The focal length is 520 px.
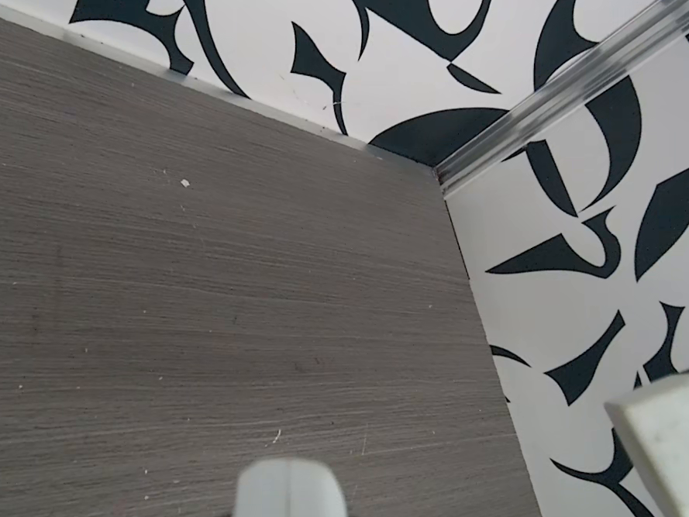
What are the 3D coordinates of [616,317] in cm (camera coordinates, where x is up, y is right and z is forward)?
(-6.0, 29.6, 62.1)

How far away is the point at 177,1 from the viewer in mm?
453

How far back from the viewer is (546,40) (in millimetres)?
625

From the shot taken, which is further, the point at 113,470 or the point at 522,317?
the point at 522,317

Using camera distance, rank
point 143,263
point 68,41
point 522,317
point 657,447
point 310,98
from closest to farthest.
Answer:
point 657,447 → point 143,263 → point 68,41 → point 310,98 → point 522,317

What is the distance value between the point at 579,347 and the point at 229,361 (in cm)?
43.6

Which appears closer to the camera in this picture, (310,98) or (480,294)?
(310,98)

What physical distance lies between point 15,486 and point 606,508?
0.586m

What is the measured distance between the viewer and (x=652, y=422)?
0.439 feet

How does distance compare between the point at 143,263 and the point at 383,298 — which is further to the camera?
the point at 383,298

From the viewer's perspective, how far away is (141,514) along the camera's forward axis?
31.0 centimetres

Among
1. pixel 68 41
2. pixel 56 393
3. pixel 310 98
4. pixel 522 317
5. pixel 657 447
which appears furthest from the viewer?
pixel 522 317

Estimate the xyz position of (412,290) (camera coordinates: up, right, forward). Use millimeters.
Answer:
(-32, 73, 598)

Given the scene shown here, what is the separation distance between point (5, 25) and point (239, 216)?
0.235 m

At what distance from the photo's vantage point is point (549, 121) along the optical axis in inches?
27.70

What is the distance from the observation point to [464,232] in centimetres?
77.7

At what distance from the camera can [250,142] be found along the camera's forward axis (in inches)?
20.37

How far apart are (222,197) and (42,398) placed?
0.733ft

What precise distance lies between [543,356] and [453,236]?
0.176m

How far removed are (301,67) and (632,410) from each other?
49.5 cm

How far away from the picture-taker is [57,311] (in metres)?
0.322

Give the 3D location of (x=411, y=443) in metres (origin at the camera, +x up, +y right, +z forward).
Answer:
(-0.160, 0.060, 0.496)

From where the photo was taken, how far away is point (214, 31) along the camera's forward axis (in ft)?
1.611
